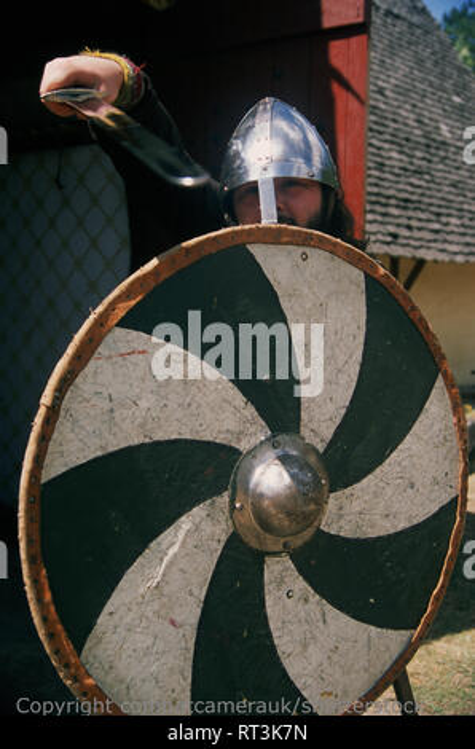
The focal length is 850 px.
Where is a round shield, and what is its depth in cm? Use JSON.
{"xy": [244, 485], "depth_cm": 133.9}
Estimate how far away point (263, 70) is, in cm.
203.5
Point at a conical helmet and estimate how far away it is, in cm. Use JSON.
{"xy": [274, 153], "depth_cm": 164.6}
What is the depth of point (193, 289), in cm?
129.3
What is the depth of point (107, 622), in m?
1.22
